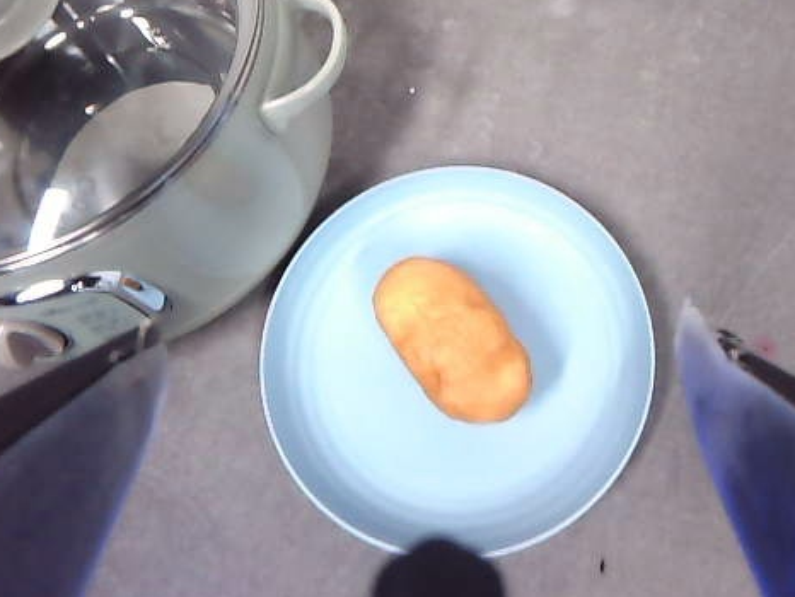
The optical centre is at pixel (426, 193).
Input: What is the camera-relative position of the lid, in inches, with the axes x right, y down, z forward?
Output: (-9.3, -2.3, 18.6)
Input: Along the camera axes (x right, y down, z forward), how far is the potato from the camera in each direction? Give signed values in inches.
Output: (0.5, 2.7, 14.0)
